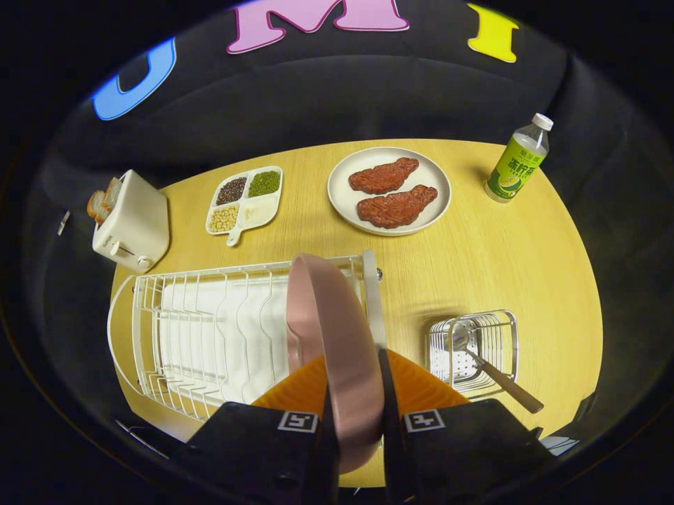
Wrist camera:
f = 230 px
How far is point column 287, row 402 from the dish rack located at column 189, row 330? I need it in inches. My estimate is 12.8in.
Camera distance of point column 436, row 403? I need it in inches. I'd estimate 2.7in.
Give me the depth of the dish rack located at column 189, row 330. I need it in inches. 11.9in.
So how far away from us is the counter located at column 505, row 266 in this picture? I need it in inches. 10.8in from the camera.
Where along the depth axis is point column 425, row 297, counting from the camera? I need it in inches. Estimated at 11.0in.
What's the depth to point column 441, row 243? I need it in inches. Somewhere near 12.2in.
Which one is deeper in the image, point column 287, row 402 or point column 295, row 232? The more distant is point column 295, row 232.
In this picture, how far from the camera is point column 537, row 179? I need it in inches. Estimated at 12.9in.
